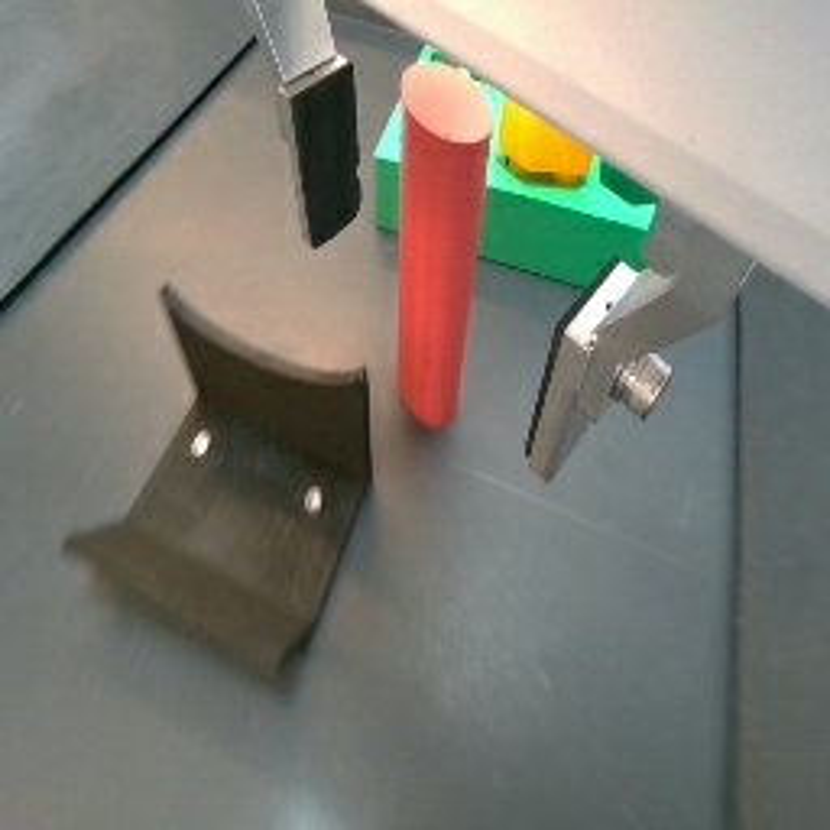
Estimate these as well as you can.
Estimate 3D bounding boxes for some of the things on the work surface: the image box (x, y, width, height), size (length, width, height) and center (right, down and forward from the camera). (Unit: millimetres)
black metal bracket: [65, 289, 308, 385], [118, 104, 63], [-98, 31, 262] mm

